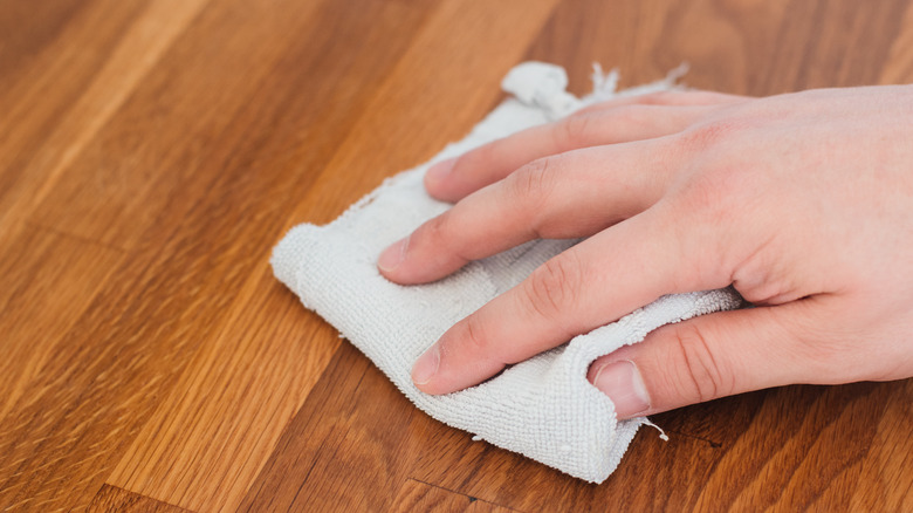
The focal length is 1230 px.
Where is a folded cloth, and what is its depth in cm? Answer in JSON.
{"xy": [426, 312], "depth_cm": 32.8}
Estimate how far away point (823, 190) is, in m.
0.29
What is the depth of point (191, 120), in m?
0.39
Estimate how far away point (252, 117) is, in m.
0.39
